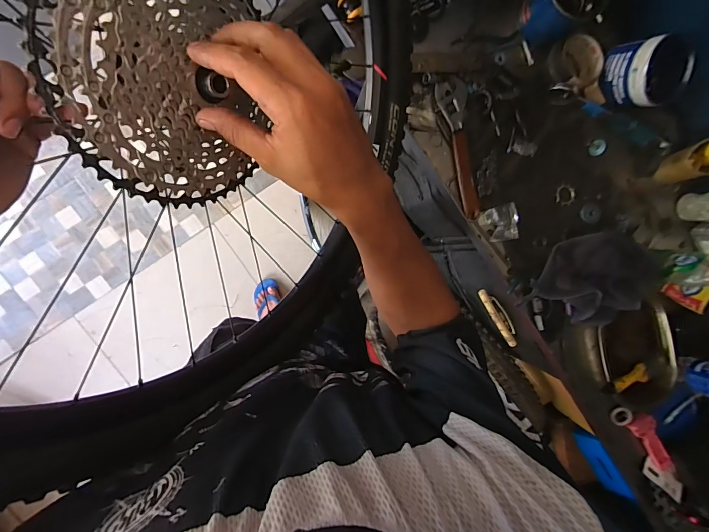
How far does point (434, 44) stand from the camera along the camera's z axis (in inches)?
23.96

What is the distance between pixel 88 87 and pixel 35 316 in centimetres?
146.8

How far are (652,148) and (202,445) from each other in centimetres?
84.7

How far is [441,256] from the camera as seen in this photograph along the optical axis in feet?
2.891

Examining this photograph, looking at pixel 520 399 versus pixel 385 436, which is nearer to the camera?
pixel 385 436

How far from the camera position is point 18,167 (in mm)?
290

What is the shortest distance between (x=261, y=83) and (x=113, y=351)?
1.441 meters

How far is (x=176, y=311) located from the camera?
4.509 ft

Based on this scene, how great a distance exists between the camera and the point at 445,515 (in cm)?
22.7

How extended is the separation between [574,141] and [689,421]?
57.2 cm

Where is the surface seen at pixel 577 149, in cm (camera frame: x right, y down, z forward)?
(40.3, -21.0, 65.3)

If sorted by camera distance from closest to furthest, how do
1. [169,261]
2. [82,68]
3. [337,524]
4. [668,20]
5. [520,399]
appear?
1. [337,524]
2. [82,68]
3. [668,20]
4. [520,399]
5. [169,261]

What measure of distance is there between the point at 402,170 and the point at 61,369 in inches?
55.07

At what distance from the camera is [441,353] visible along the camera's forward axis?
370mm

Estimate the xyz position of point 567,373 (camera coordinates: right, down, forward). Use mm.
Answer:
(393, 197, 665)

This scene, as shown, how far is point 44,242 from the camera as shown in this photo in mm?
1273

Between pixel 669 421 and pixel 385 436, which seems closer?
pixel 385 436

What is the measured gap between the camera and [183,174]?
0.308m

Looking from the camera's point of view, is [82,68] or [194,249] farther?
[194,249]

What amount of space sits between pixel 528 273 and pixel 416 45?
0.436 meters

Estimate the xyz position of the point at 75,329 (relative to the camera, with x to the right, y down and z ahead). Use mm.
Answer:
(-1019, 231, 1314)

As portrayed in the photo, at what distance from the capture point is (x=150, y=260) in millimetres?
1305

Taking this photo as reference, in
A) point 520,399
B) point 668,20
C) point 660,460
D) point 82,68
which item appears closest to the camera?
point 82,68
